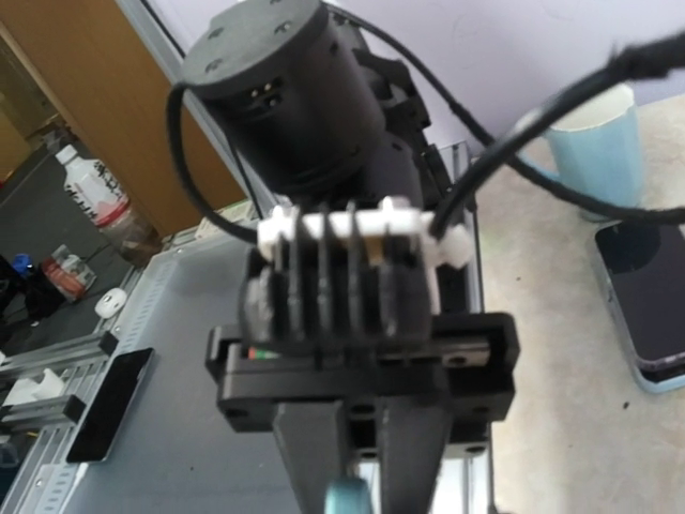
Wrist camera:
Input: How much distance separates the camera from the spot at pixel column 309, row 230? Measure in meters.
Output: About 0.097 meters.
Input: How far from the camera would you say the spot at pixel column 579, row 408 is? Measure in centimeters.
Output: About 36.0 centimeters.
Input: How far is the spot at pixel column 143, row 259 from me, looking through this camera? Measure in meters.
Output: About 0.889 meters.
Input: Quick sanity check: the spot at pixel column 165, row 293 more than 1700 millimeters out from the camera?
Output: No.
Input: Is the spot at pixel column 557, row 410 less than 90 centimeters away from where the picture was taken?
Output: Yes.
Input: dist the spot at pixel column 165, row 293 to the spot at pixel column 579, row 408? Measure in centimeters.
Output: About 59.0 centimeters.
